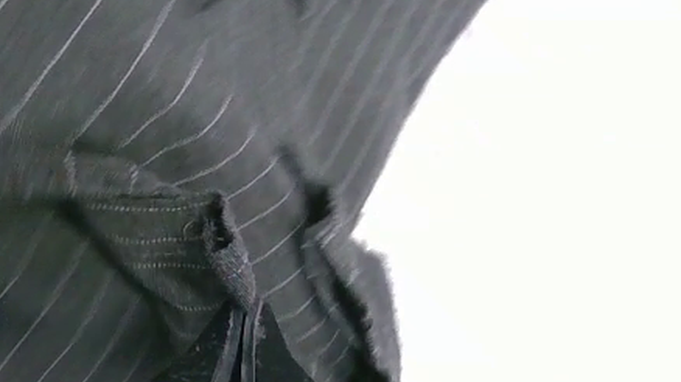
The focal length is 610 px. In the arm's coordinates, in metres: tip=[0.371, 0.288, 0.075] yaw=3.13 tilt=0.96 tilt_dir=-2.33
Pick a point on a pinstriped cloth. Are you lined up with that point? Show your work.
Pinstriped cloth: at (76, 111)
Spot straight below the gripper: (188, 294)
Gap right in the image ≈ -0.023 m
Gap up in the image ≈ 0.049 m
Image right, in the arm's axes = (cos(yaw), sin(yaw)) = (cos(3.13), sin(3.13)) = (-1.000, 0.012)
Image up, in the arm's axes = (-sin(yaw), cos(yaw)) = (-0.012, -1.000)
Move = gap right * image right + gap up * image up = -0.023 * (-1.000, 0.012) + 0.049 * (-0.012, -1.000) = (0.022, -0.049) m
Goal = tip + move = (0.371, 0.288) + (0.022, -0.049) = (0.393, 0.239) m
Length of the move = sqrt(0.022^2 + (-0.049)^2) = 0.054 m
Lined up (within 0.02 m)? 0.054 >= 0.02, so no
